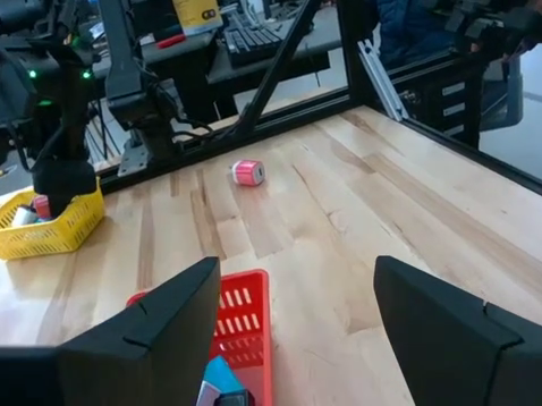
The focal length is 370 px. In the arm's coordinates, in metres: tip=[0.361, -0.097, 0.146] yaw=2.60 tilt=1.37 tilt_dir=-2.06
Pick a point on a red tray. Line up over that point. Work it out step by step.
Red tray: pixel (242, 337)
Spot straight below the gripper: below the image
Error right in the image ≈ -0.071 m
Error up in the image ≈ 0.111 m
Image right, in the arm's axes = (cos(yaw), sin(yaw)) = (cos(2.60), sin(2.60)) = (-0.857, 0.516)
Image up, in the arm's axes = (-sin(yaw), cos(yaw)) = (-0.516, -0.857)
Move = error right × image right + error up × image up = -0.071 × (-0.857, 0.516) + 0.111 × (-0.516, -0.857) = (0.004, -0.132) m
Target = tip + move = (0.361, -0.097) + (0.004, -0.132) = (0.365, -0.229) m
Distance to move = √(0.004² + (-0.132)²) = 0.132 m
Lined up before the move (within 0.02 m)? 0.132 ≥ 0.02, so no
